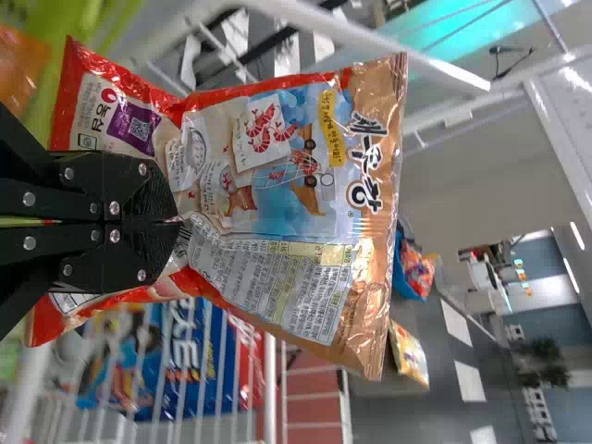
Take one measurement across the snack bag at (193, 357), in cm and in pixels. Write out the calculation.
Physical span ≈ 19.1 cm
Edge pixels: (86, 362), (262, 355)
Span in the image = √((262 − 86)² + (362 − 355)²) = 176 px
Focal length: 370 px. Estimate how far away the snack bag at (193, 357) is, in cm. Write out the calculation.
Depth = focal length × physical span / span in the image = 370 × 19.1 / 176 = 40.2 cm
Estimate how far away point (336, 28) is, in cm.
32.8
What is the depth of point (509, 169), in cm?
148.0
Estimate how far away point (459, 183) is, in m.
1.546
